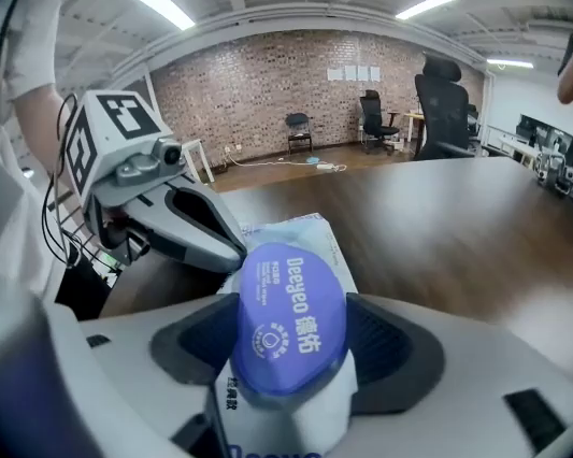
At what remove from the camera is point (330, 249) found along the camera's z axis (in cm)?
14.0

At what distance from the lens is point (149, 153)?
11.2 centimetres

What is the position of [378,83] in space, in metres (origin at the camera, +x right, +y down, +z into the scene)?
(1.839, -2.852, 2.196)

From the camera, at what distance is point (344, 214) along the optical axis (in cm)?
21.0

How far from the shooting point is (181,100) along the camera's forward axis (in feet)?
7.05

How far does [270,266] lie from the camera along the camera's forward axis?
0.373 feet

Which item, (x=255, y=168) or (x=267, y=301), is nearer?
(x=267, y=301)

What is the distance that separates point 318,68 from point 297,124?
113.7 cm

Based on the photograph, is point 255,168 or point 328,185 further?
point 255,168

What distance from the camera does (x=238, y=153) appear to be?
2.97 meters

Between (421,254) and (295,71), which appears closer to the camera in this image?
(421,254)

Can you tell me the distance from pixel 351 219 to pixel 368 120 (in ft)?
10.46

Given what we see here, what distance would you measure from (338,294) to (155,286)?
0.21 metres

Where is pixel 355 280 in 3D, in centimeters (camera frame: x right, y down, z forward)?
(6.2, 4.7, 13.8)

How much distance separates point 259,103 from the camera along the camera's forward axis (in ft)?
7.97

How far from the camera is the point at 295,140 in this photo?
267.3 centimetres

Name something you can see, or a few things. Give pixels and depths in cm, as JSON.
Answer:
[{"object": "brick wall", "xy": [268, 85], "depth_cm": 222.9}, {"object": "wet wipes pack", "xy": [288, 316], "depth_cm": 9.0}]

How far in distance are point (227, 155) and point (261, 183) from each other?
1.35 m
